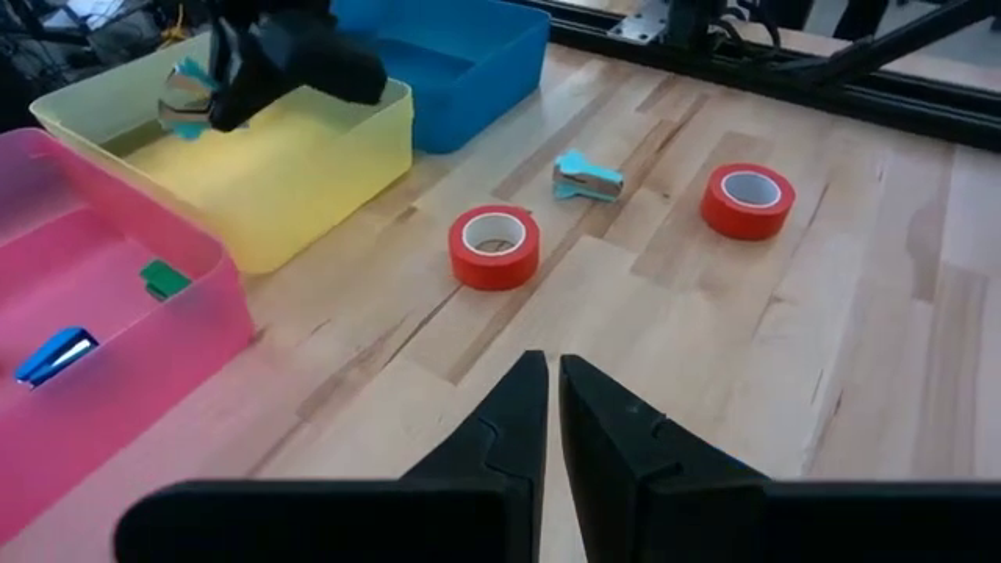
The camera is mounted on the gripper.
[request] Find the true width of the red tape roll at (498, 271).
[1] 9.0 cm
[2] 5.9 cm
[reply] 2
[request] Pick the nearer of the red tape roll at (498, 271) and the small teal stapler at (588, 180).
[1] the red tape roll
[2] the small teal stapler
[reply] 1
